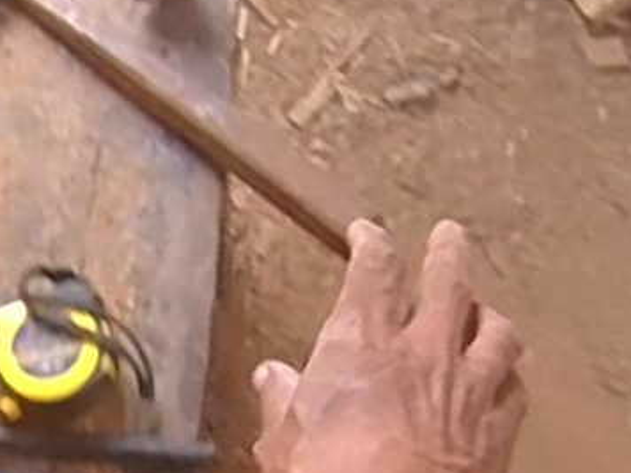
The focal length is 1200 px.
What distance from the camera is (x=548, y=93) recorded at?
4.648ft

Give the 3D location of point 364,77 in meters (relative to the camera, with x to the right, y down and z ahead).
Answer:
(0.051, -0.179, 1.382)

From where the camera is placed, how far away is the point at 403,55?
1.398 meters

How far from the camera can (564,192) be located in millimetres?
1384

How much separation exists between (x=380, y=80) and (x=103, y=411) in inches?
32.45

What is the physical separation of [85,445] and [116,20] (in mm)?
257

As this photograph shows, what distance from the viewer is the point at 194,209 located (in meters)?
0.677

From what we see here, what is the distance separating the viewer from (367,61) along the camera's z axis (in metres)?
1.385

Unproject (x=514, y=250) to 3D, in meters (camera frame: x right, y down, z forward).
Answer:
(0.204, 0.013, 1.363)

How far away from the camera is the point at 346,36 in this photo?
140.2 cm

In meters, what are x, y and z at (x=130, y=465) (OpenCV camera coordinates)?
(-0.095, 0.117, 0.618)

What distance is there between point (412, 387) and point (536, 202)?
0.916 meters

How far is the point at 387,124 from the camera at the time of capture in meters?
1.379

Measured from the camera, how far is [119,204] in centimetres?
67.4

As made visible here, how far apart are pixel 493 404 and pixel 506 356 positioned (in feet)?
0.081

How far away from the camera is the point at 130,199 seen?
0.676m
